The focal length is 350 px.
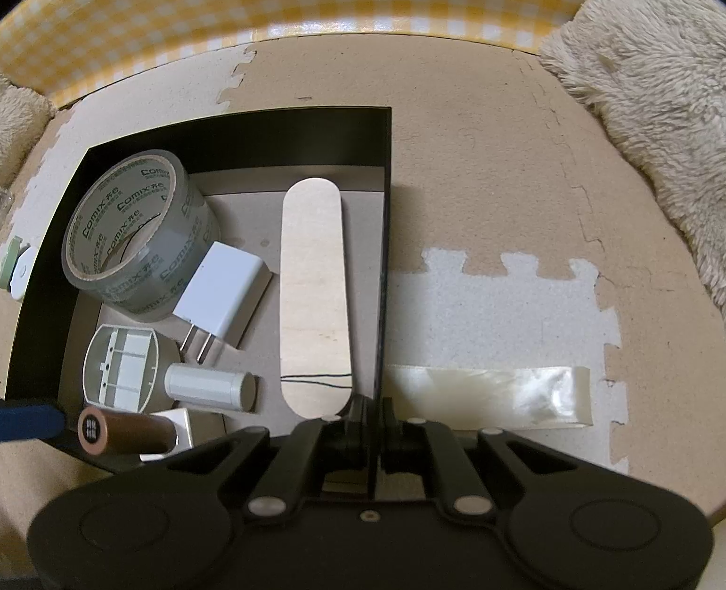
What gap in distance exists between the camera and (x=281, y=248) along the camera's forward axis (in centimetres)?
19.9

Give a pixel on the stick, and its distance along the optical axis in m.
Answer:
[314, 294], 0.173 m

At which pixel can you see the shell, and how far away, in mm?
(120, 369), 162 mm

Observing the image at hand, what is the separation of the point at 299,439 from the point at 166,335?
14.3 centimetres

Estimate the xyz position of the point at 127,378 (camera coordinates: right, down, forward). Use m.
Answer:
(-0.133, 0.044, 0.160)

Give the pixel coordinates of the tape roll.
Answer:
(134, 242)

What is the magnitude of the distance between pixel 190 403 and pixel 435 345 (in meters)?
0.134

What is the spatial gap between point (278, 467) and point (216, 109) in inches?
12.03

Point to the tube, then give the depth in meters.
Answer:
(130,433), 0.096 meters

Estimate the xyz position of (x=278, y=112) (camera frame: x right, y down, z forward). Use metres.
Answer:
(-0.043, -0.093, 0.157)

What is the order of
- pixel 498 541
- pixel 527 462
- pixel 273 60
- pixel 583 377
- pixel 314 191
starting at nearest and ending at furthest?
1. pixel 498 541
2. pixel 527 462
3. pixel 583 377
4. pixel 314 191
5. pixel 273 60

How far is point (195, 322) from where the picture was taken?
16.1cm

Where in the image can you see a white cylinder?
(208, 386)

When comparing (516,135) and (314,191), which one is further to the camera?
(516,135)

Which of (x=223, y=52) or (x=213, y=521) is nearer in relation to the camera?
(x=213, y=521)

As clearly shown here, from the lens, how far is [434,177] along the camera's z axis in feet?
0.717

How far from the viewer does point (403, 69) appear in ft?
0.889

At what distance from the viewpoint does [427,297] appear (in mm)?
187

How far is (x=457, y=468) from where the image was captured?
65mm

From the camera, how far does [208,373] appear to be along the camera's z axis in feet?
0.508

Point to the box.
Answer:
(382,204)

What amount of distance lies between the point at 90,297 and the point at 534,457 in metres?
0.252

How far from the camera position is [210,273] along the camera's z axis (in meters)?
0.170
